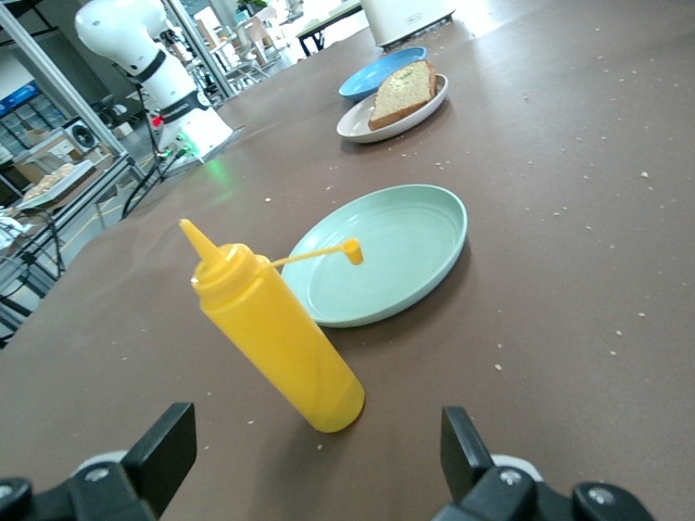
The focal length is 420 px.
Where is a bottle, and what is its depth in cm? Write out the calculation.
Pixel: (247, 299)
Opposite edges: (239, 348), (293, 296)
Apparent size = √((293 − 239)² + (348 − 296)²) = 75 px
Actual size ≈ 4.4 cm
Distance from the camera = focal length × actual size ÷ apparent size = 420 × 4.4 ÷ 75 = 24.6 cm
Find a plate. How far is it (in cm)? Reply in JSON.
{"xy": [408, 227], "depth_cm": 44.2}
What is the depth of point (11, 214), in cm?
159.8
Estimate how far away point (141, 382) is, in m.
0.458
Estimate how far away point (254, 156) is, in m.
0.914
